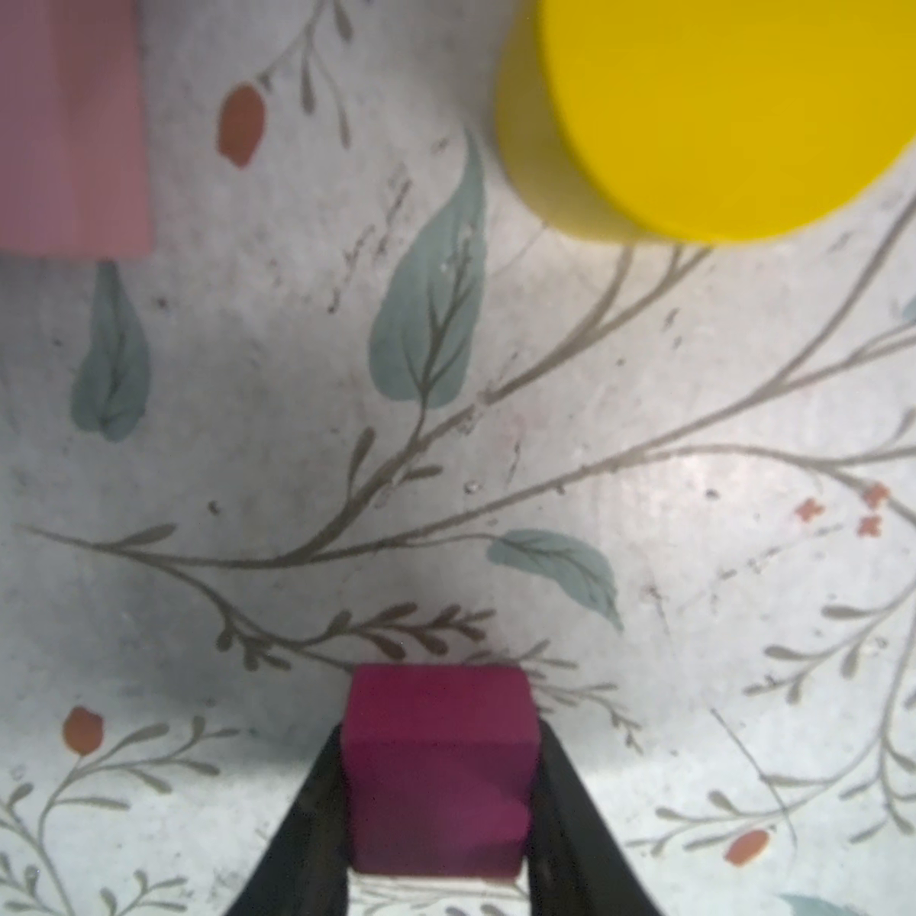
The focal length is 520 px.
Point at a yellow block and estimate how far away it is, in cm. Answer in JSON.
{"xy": [690, 119], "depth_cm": 3.6}
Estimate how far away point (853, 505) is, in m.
0.079
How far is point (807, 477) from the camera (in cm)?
7.8
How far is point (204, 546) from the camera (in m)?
0.082
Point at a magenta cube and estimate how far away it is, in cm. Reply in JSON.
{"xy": [440, 727], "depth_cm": 8.0}
